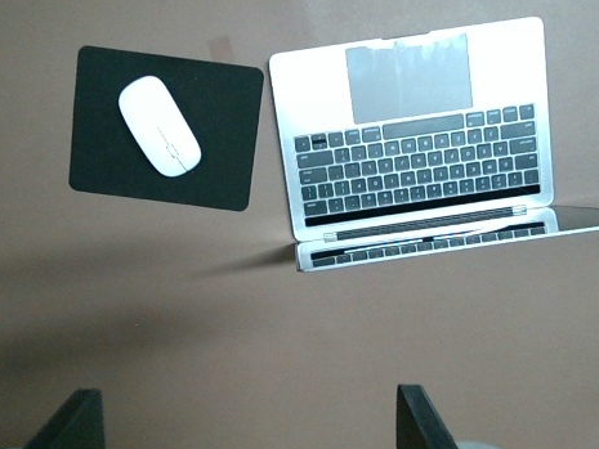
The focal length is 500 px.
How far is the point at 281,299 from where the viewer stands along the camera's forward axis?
0.596 metres

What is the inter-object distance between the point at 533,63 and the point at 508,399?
1.326 feet

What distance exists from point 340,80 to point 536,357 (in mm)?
412

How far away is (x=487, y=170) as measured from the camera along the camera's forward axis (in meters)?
0.575

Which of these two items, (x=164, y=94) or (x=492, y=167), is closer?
(x=164, y=94)

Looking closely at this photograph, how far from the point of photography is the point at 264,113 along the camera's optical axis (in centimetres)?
55.6

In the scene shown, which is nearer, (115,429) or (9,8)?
(9,8)

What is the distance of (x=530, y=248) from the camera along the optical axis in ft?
1.962

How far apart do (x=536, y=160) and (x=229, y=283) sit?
1.252 ft

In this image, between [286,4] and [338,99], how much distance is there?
4.63 inches

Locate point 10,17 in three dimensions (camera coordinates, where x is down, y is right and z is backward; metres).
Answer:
(-0.227, -0.316, -0.525)

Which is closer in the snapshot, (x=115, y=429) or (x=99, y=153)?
(x=99, y=153)

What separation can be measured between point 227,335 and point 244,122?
25.2 centimetres

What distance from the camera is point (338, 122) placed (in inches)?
21.93

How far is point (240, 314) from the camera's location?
1.958ft

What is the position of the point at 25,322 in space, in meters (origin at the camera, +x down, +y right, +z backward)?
(0.117, -0.328, -0.587)

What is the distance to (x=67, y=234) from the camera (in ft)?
1.872

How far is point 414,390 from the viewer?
5.74 inches

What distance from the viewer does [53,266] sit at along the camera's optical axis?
0.577m

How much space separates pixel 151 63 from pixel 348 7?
22.5cm

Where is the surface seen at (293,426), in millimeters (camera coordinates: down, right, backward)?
(251, -8, -625)
